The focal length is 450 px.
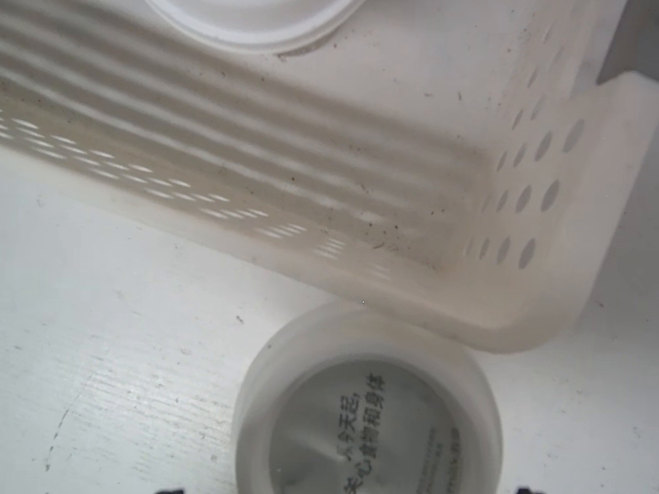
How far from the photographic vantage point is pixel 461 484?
11.2 centimetres

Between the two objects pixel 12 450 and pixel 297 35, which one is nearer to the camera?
pixel 297 35

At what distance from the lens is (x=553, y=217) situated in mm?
104

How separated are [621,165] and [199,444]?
17.8cm

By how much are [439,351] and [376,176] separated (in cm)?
8.7

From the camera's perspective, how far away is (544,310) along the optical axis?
9.9 centimetres

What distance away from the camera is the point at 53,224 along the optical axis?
0.627 feet

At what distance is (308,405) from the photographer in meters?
0.111

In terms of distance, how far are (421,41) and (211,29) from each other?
97 mm

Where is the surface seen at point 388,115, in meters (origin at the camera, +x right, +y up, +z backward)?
(0.024, 0.049, -0.180)

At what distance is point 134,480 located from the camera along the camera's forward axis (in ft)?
0.631

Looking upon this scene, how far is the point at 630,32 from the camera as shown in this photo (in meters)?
0.101

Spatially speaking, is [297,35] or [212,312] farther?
[212,312]

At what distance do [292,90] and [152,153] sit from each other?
0.202 feet

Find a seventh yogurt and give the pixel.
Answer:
[365,459]

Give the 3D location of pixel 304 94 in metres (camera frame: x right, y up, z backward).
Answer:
(-0.010, 0.057, -0.182)

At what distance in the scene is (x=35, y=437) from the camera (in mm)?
194
